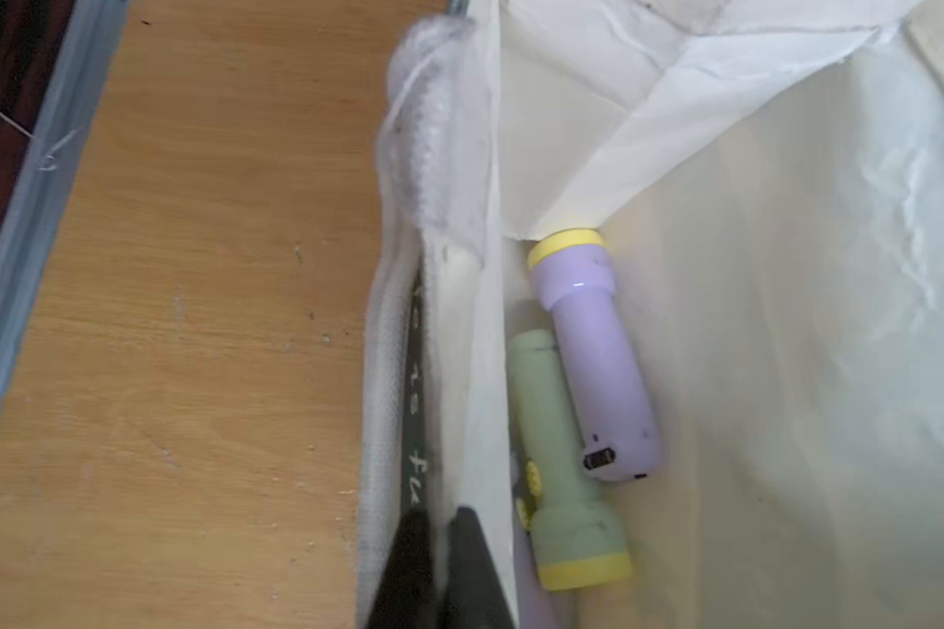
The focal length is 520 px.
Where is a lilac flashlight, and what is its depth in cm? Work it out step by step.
Position in the image: (573, 278)
Endpoints: (563, 364), (631, 346)
Span in pixels = sqrt((631 - 563)^2 + (364 - 346)^2) = 70 px
Physical span ≈ 3.3 cm
Distance = focal length * physical span / span in pixels = 520 * 3.3 / 70 = 24.5 cm
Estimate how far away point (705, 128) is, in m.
0.185
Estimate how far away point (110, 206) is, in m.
0.362
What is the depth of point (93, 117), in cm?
39.1
